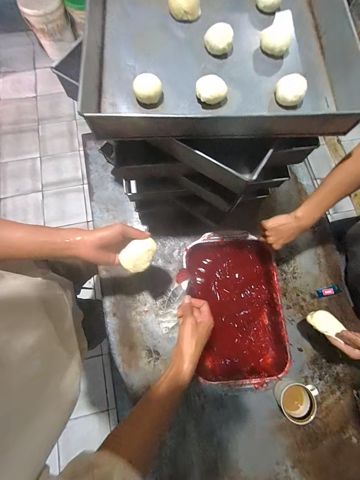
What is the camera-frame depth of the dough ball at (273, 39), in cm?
39.3
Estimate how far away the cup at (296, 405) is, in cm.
55.5
